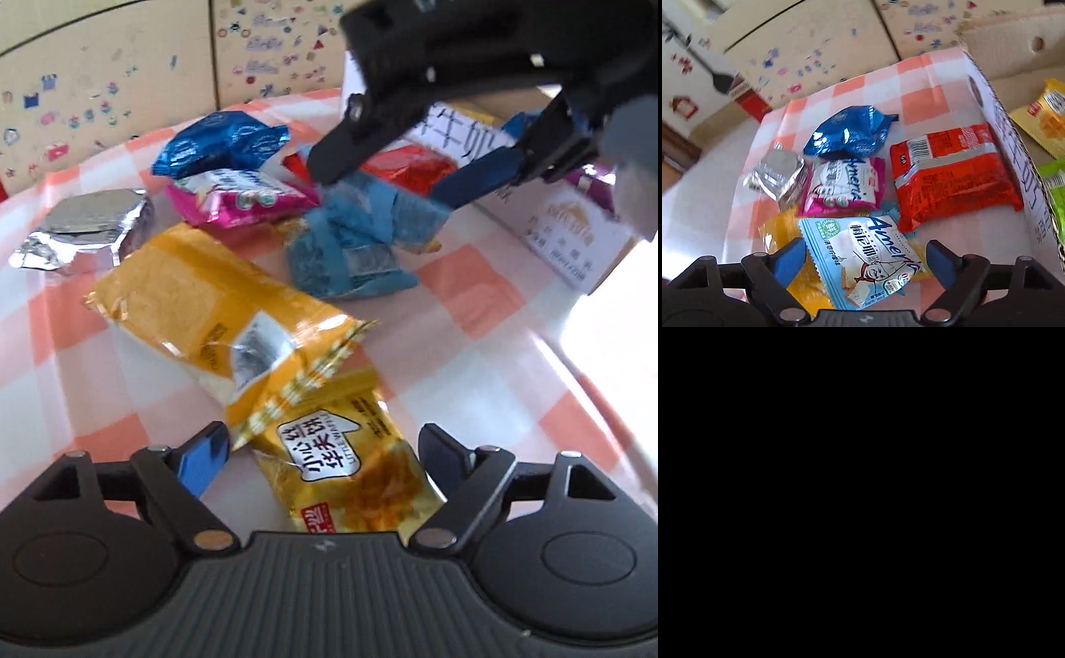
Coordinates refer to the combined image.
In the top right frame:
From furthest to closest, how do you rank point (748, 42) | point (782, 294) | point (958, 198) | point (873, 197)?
point (748, 42)
point (873, 197)
point (958, 198)
point (782, 294)

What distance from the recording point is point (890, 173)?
24.0 centimetres

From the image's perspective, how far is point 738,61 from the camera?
1.194ft

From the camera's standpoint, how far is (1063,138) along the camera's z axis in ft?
0.52

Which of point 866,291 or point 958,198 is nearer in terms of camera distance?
point 866,291

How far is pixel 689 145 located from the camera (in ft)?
3.80

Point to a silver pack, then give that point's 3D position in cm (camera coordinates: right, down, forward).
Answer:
[776, 174], at (-10.4, 1.2, 28.4)

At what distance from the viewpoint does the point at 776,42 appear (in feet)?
1.12

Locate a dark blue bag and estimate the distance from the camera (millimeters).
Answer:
[849,134], 231 millimeters

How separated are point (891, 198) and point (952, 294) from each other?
0.16 meters

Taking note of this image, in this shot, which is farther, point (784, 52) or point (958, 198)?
point (784, 52)

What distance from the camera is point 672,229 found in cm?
100.8

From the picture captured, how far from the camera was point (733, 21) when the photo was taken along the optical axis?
0.30 meters

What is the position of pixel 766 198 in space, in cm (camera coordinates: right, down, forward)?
(-12.7, 4.4, 30.5)

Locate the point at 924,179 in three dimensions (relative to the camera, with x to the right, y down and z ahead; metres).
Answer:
(0.049, 0.013, 0.194)

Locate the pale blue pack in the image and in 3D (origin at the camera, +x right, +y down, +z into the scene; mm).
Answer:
(862, 257), at (0, 50, 125)

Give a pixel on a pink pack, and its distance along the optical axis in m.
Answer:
[844,187], 0.222 m

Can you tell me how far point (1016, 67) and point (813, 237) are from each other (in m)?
0.27

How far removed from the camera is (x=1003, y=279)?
0.07 metres

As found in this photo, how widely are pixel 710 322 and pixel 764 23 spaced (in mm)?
386

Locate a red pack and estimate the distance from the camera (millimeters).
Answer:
(949,177), 185 millimeters

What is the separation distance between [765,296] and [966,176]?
0.16 m

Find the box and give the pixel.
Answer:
[1006,144]
